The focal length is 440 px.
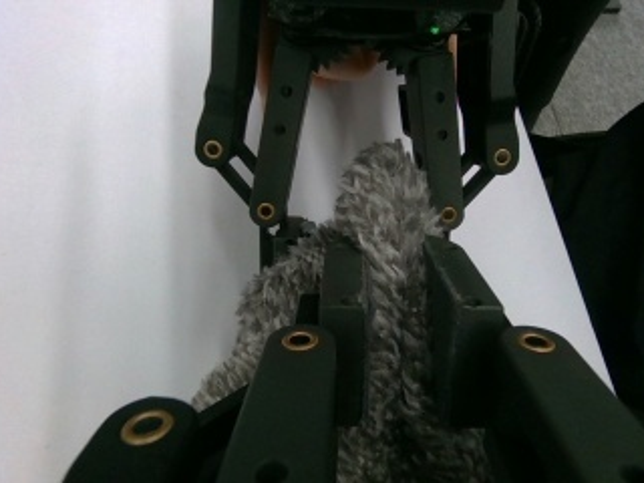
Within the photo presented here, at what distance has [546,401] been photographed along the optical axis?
5.4cm

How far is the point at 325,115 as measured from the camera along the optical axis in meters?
0.215

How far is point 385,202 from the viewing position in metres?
0.094

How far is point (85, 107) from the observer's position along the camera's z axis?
214mm

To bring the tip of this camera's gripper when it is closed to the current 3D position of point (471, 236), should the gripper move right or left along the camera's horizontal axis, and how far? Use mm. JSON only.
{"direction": "right", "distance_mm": 51}

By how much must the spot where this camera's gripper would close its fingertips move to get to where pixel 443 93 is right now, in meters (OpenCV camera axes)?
(0.018, -0.050, 0.011)

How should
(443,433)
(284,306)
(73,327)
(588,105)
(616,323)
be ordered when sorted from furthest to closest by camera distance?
(588,105) > (616,323) > (73,327) > (284,306) > (443,433)

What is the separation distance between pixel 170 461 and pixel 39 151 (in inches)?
7.88

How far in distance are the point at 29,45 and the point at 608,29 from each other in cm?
134.3

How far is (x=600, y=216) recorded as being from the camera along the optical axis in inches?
11.55

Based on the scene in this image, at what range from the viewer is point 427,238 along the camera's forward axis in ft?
0.326

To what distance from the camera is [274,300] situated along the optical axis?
0.107 m

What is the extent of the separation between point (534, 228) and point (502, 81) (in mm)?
98

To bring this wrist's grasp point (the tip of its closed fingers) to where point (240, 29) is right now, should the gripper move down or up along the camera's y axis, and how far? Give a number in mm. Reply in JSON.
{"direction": "up", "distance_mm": 66}

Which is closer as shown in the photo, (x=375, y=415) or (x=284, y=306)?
(x=375, y=415)

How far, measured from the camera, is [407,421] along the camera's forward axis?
8.3cm

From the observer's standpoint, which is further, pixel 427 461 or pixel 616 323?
pixel 616 323

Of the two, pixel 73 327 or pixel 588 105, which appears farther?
pixel 588 105

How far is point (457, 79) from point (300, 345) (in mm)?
108

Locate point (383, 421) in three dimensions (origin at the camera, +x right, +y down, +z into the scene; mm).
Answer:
(12, 35, 83)

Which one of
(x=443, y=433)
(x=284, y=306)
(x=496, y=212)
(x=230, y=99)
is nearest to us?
(x=443, y=433)

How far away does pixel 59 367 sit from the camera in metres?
0.174

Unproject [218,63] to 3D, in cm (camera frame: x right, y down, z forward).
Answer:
(-2.9, -5.0, 12.4)

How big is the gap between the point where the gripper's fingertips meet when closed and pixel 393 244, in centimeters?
2.2

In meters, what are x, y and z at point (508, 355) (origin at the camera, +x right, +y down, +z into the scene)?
(0.029, 0.018, 0.065)

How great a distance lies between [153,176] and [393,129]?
11.5 centimetres

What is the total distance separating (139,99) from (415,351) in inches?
7.50
